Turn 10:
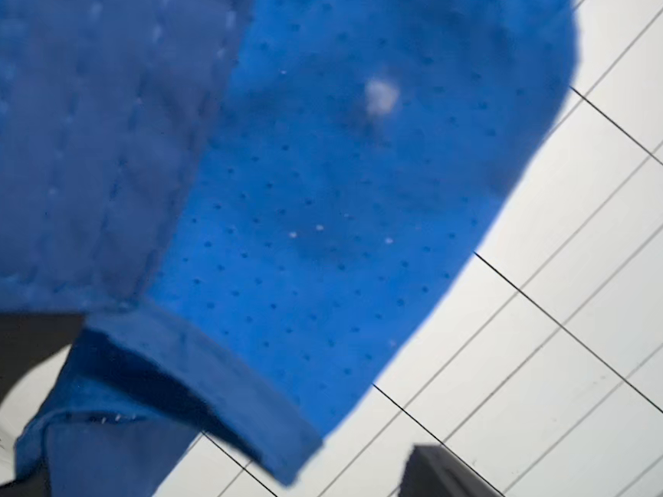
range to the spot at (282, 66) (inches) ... 2.8
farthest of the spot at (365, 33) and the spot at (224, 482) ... spot at (224, 482)
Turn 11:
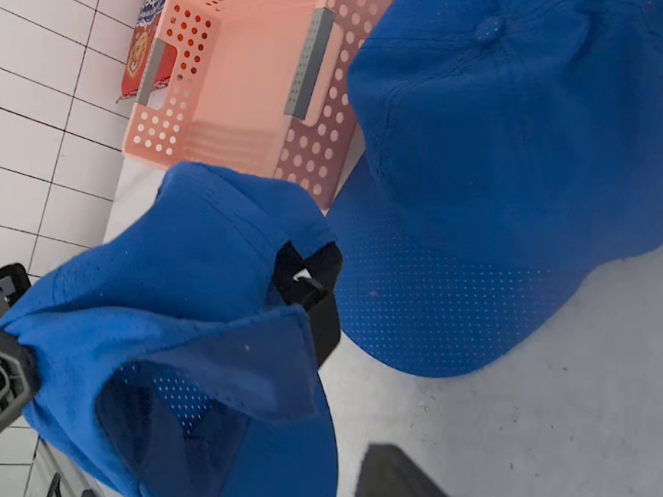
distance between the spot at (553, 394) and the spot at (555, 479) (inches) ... 1.5
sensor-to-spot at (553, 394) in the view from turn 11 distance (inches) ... 13.6
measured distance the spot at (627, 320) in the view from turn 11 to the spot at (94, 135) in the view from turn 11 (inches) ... 27.8
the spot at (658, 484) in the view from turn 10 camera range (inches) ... 26.0
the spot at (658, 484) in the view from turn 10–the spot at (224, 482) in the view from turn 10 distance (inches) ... 16.6
